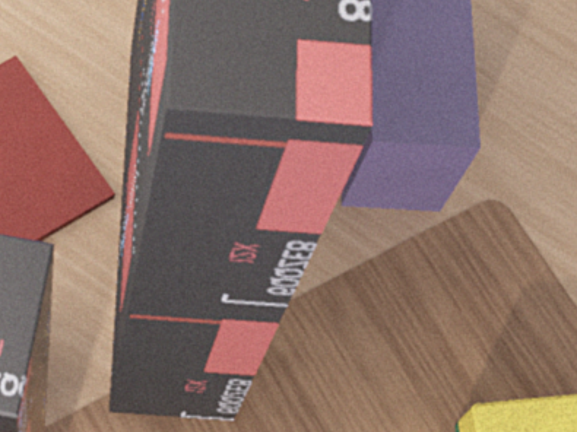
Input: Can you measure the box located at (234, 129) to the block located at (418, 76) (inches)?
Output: 11.3
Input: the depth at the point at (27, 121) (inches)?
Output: 28.8
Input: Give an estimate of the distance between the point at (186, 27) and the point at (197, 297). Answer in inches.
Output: 5.8
